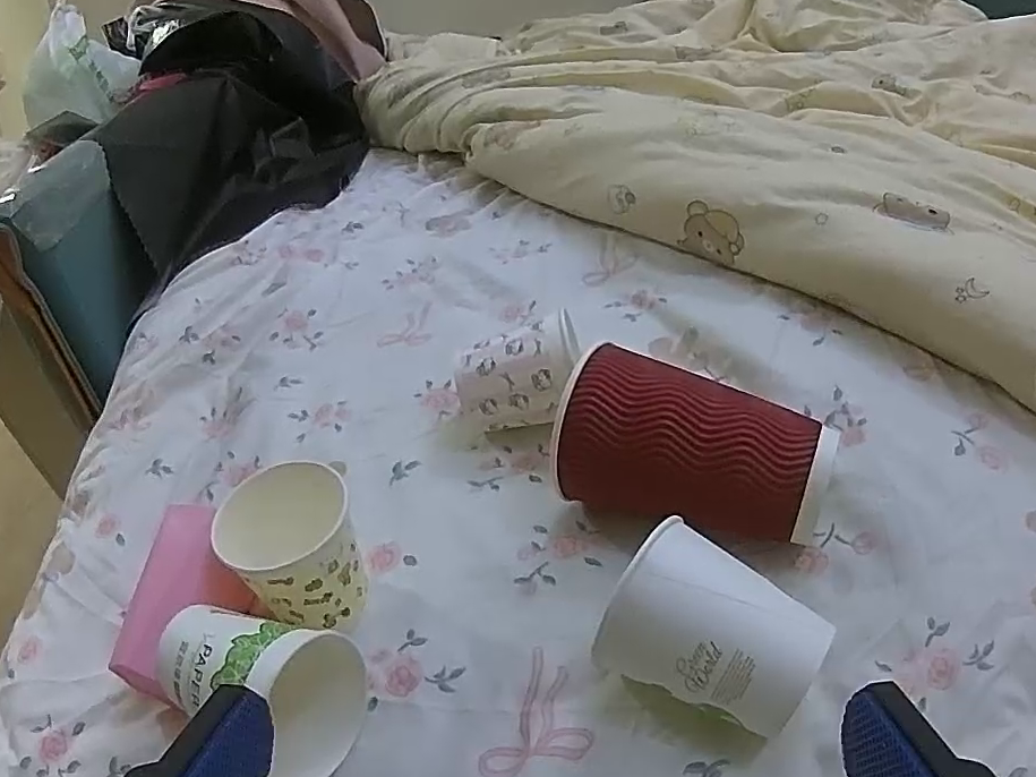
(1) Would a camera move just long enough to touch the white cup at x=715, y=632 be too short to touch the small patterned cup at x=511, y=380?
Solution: yes
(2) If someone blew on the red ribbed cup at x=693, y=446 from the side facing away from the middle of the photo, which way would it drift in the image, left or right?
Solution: left
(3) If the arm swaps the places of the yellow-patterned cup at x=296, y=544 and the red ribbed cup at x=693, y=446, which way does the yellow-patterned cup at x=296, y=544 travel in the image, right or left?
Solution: right
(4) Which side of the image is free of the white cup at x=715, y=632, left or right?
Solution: left
